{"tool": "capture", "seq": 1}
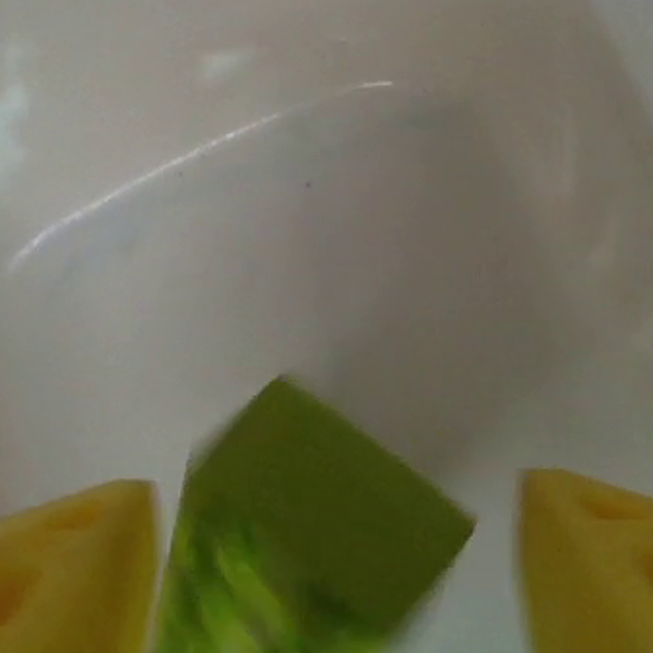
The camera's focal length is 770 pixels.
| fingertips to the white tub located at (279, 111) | left: 11 mm, up: 22 mm, forward: 93 mm |
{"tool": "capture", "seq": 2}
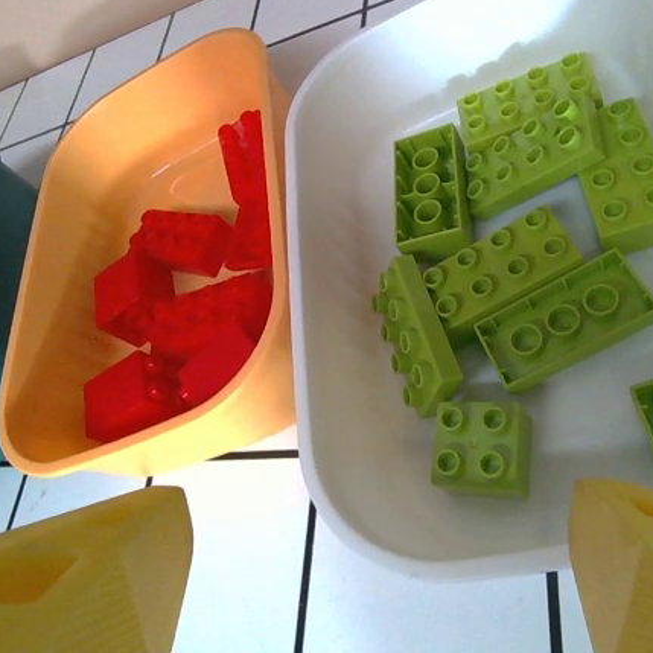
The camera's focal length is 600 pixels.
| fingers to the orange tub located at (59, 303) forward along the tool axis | 229 mm |
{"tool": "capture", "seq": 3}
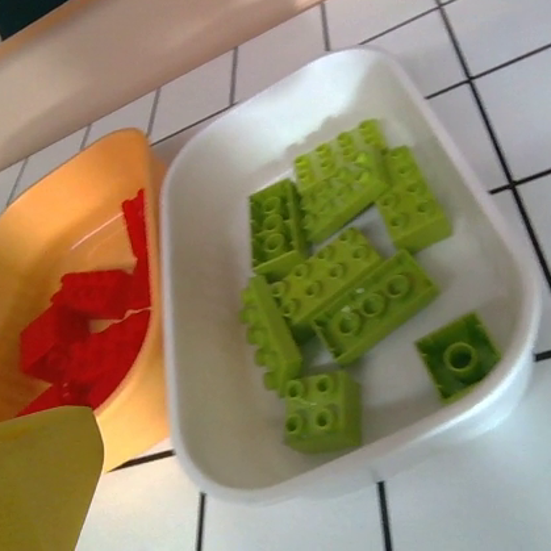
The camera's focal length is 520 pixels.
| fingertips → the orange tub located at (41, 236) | 419 mm |
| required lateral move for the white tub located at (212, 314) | left |
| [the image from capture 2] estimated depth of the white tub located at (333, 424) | 216 mm |
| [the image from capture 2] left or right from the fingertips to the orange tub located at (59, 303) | left |
